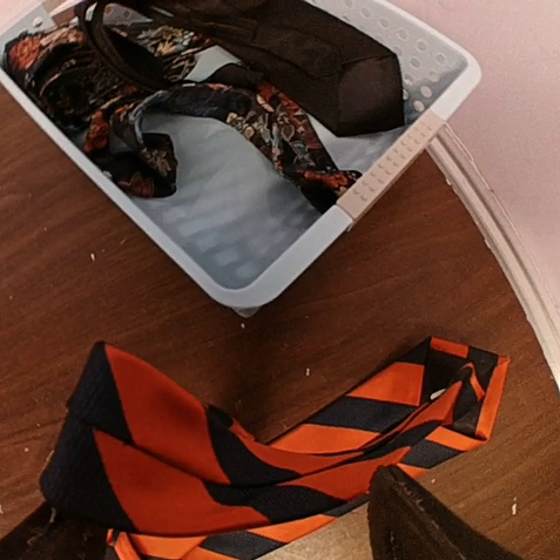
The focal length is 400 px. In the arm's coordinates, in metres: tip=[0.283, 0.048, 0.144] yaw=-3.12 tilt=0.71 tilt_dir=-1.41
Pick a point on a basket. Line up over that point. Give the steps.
Basket: pixel (244, 240)
Going straight down, the gripper lands at: (264, 439)
Gap right in the image ≈ -0.007 m
Gap up in the image ≈ 0.121 m
Image right, in the arm's axes = (cos(yaw), sin(yaw)) = (cos(-3.12), sin(-3.12)) = (-1.000, -0.022)
Image up, in the arm's axes = (-sin(yaw), cos(yaw)) = (0.022, -1.000)
Move = gap right × image right + gap up × image up = -0.007 × (-1.000, -0.022) + 0.121 × (0.022, -1.000) = (0.010, -0.121) m
New position = tip + move = (0.283, 0.048) + (0.010, -0.121) = (0.293, -0.073) m
Distance to move = √(0.010² + (-0.121)²) = 0.121 m
Already lined up (within 0.02 m)? 0.121 ≥ 0.02, so no
